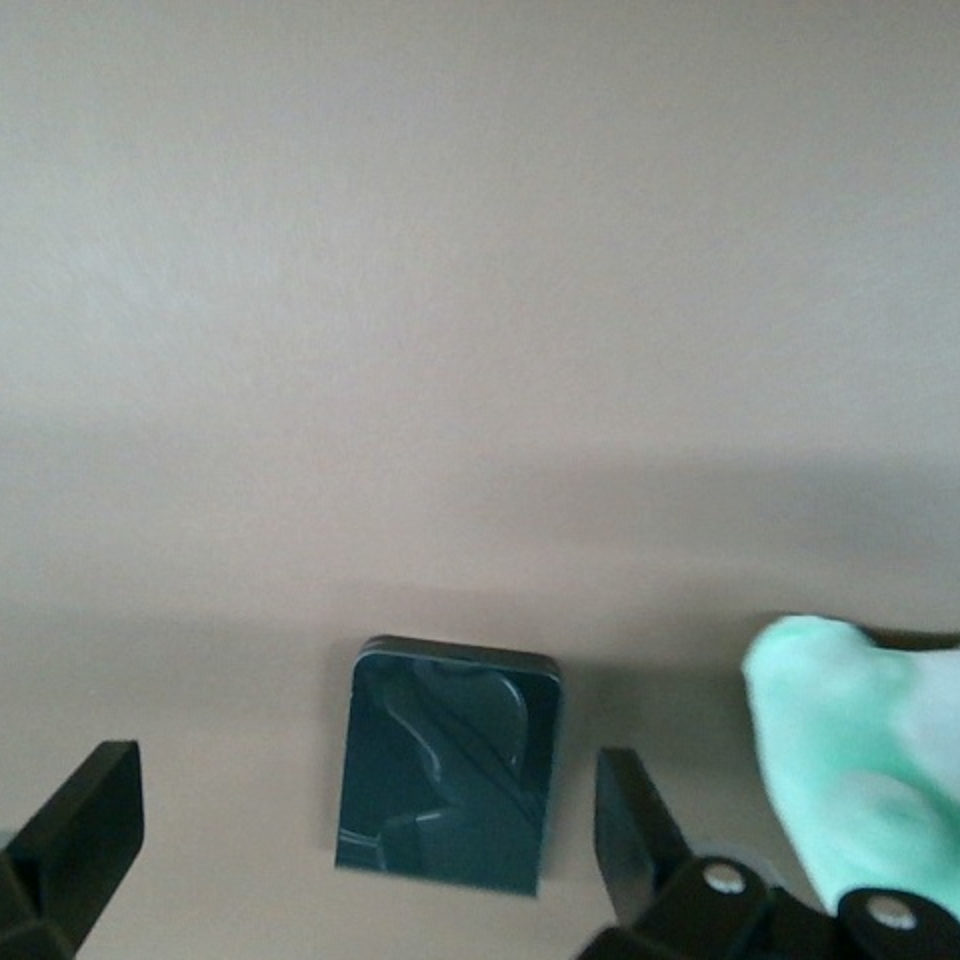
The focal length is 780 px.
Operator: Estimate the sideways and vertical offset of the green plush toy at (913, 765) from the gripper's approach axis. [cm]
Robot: 14.5 centimeters to the right / 2.4 centimeters down
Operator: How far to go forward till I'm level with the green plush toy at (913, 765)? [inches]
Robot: 1.7 inches
